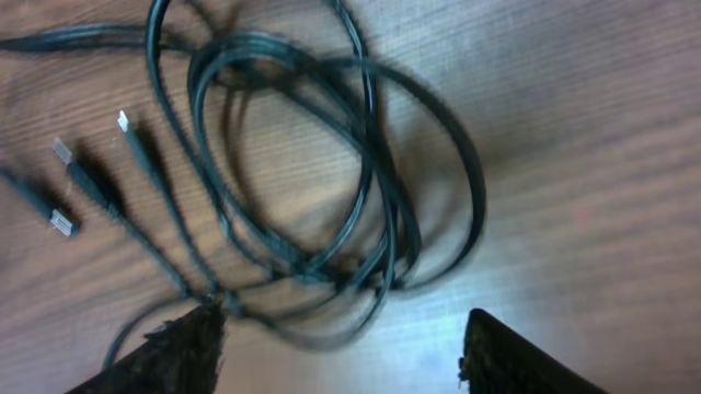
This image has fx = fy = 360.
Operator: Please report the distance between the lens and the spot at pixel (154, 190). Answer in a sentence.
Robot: The spot at pixel (154, 190) sits about 7.2 inches away.
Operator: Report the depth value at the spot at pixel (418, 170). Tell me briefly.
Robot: Looks like 6.0 inches.
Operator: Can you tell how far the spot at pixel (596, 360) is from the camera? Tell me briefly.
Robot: Looks like 6.1 inches.
